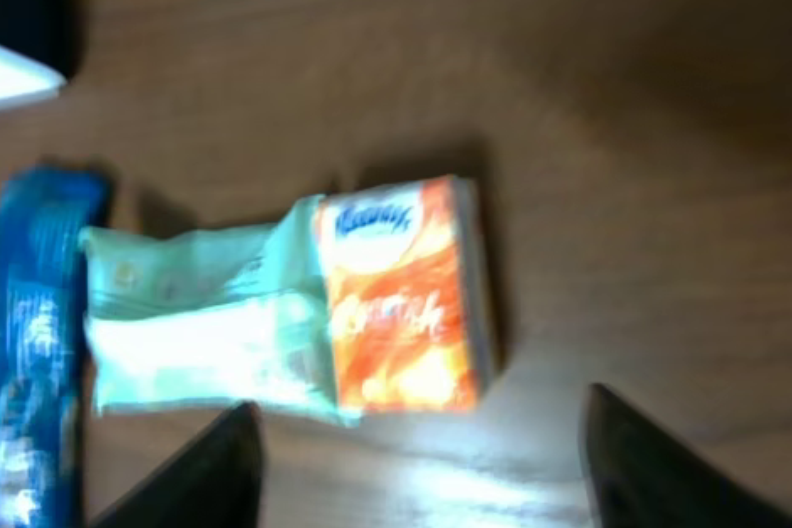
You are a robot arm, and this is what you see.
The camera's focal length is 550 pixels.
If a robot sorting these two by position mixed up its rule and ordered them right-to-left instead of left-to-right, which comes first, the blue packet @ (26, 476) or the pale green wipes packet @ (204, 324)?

the pale green wipes packet

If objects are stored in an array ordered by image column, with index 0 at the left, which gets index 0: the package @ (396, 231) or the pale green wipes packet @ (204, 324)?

the pale green wipes packet

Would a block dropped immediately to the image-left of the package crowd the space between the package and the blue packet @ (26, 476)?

yes

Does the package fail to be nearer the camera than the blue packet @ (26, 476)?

no

